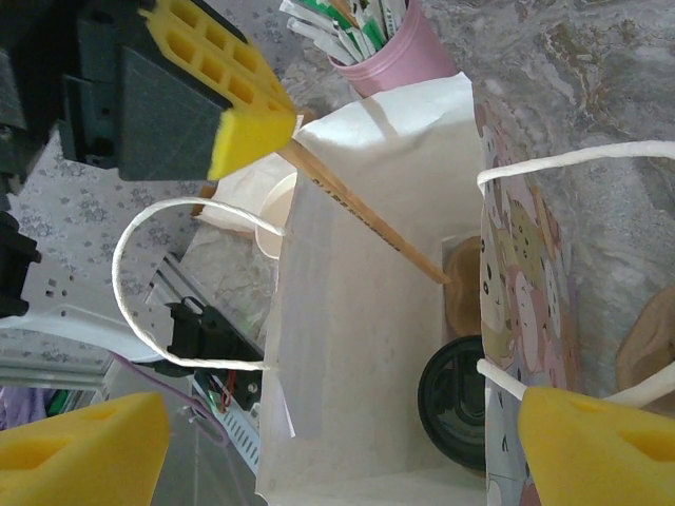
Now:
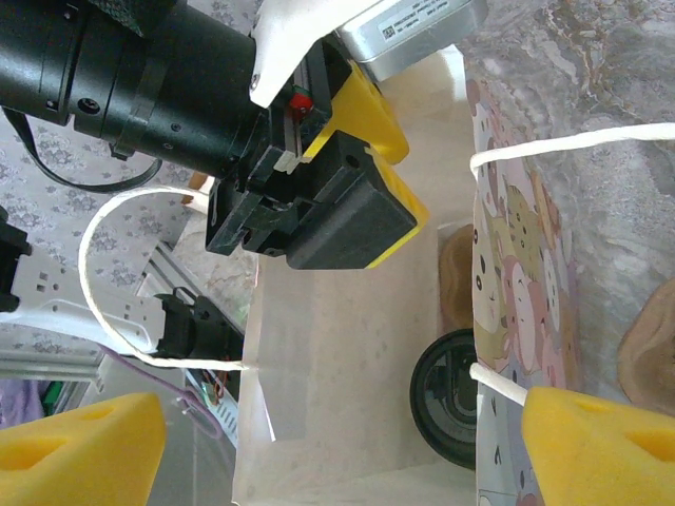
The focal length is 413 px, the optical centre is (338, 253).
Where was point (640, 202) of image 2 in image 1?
[636, 217]
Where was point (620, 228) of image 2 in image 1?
[617, 241]
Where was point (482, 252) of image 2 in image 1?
[488, 260]
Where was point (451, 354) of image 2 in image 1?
[458, 360]
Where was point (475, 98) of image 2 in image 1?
[482, 121]
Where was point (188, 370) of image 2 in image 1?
[196, 378]
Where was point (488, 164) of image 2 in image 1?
[494, 181]
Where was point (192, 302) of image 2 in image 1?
[200, 311]
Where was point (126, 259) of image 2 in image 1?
[134, 270]
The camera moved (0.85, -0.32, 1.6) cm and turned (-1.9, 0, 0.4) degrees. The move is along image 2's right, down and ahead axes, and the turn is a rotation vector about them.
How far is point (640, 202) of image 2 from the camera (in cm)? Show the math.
In image 1: (636, 217)
Lens distortion: small
Corrected for the turn = (636, 217) rotated by (1.9, 0, -0.4) degrees = (637, 201)
Shift in x = 637 - 640 = -3 px, too small to triangulate
Estimated depth ≈ 35.2 cm
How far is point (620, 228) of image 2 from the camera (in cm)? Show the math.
In image 1: (617, 241)
Lens distortion: small
Corrected for the turn = (617, 241) rotated by (1.9, 0, -0.4) degrees = (617, 225)
Shift in x = 617 - 620 = -3 px, too small to triangulate
Estimated depth ≈ 35.6 cm
